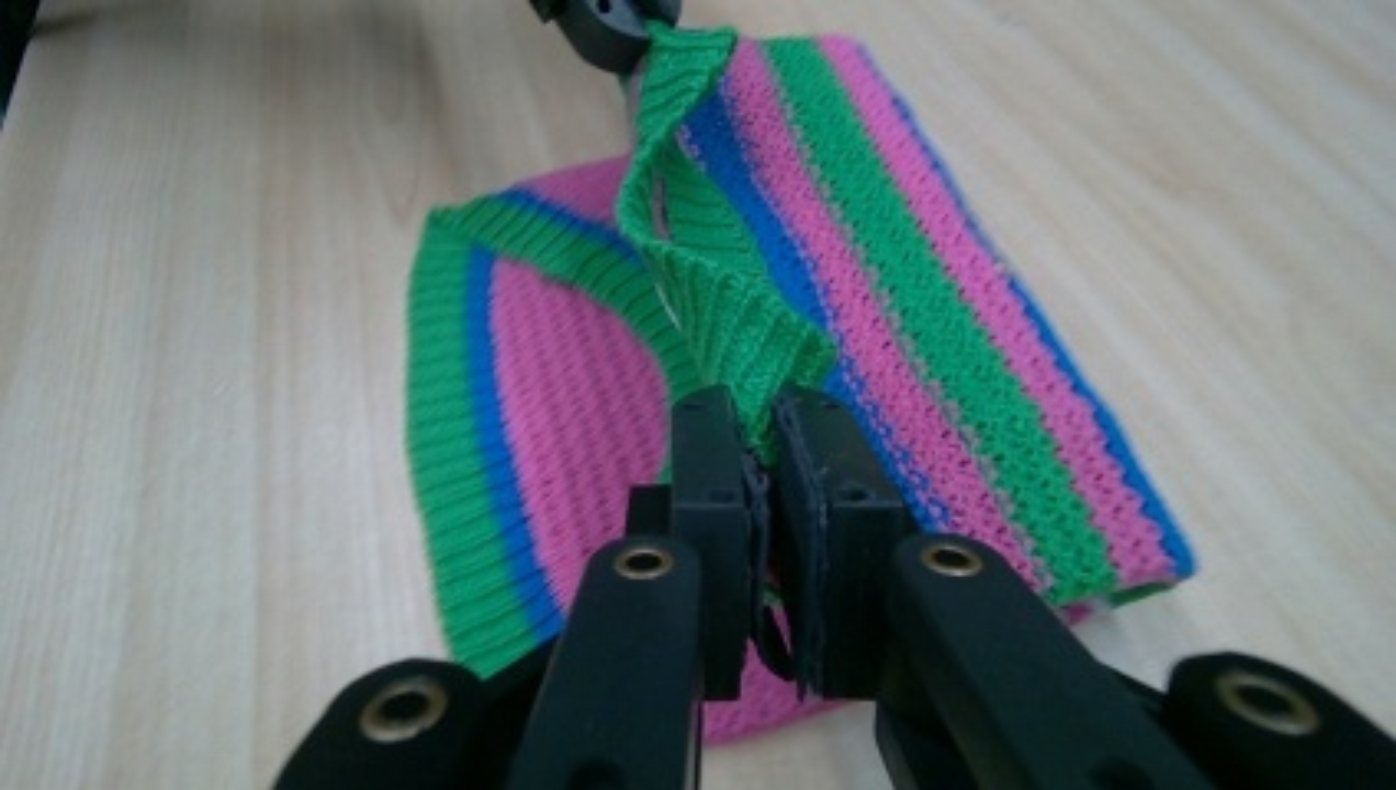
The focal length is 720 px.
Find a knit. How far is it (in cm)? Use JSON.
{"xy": [762, 255], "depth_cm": 18.4}
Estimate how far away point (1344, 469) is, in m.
0.17
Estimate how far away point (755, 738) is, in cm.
14.3
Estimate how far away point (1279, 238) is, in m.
0.21
